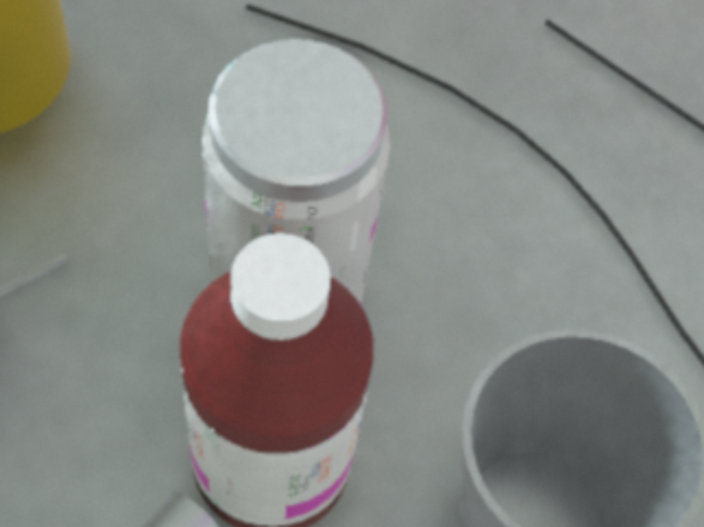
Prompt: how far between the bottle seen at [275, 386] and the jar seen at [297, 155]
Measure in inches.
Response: My estimate is 3.3 inches.

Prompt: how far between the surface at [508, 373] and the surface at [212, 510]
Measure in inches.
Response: My estimate is 5.4 inches.

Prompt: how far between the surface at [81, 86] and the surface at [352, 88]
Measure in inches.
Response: My estimate is 8.3 inches.

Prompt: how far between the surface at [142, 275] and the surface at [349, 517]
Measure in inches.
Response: My estimate is 5.7 inches.

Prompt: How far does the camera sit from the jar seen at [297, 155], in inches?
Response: Maybe 16.9 inches.

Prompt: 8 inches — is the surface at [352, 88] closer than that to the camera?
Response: No

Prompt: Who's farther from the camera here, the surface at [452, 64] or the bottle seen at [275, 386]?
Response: the surface at [452, 64]

